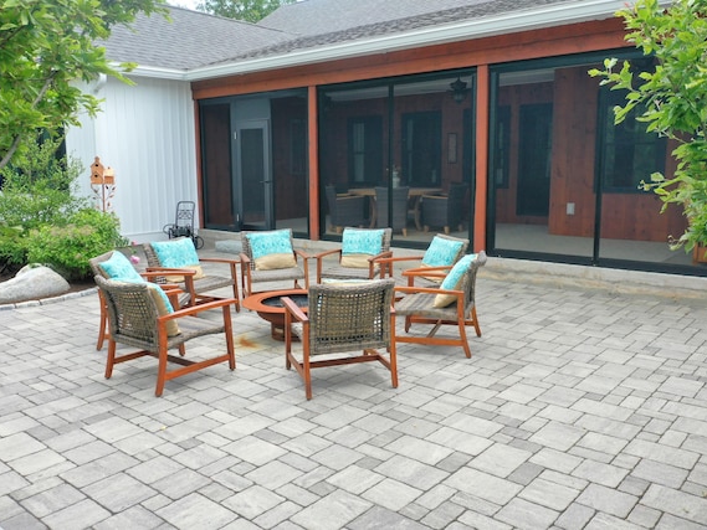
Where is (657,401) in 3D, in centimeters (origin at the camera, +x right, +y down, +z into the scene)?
(195, 87, 404)

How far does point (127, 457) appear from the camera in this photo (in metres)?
3.36

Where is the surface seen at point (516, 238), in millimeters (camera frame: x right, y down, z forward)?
(2721, -436, 10595)

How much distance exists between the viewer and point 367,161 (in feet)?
49.8

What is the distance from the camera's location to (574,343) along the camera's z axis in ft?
17.6

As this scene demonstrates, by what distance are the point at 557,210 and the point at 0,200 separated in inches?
332

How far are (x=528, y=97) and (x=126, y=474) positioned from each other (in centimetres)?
1101

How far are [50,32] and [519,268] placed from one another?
264 inches

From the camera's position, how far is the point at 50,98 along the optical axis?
8.40 feet

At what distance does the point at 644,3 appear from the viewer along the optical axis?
2473 millimetres

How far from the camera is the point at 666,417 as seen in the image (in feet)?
12.4

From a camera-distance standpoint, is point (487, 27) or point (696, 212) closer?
point (696, 212)

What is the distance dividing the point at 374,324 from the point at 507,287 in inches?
155

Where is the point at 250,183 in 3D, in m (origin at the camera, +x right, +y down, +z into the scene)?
(-1.97, -1.57, 12.21)

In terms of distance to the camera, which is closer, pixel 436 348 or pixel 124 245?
pixel 436 348

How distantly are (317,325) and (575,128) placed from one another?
7992 mm

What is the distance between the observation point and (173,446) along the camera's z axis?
3492 millimetres

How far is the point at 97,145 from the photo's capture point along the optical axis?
10818mm

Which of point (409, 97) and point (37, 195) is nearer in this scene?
point (37, 195)

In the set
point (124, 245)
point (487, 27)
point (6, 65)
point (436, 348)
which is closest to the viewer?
point (6, 65)

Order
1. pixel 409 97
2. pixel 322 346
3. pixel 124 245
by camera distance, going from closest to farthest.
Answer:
pixel 322 346 → pixel 124 245 → pixel 409 97

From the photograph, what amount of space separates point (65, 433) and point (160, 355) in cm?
75

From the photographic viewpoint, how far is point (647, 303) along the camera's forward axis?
682 centimetres
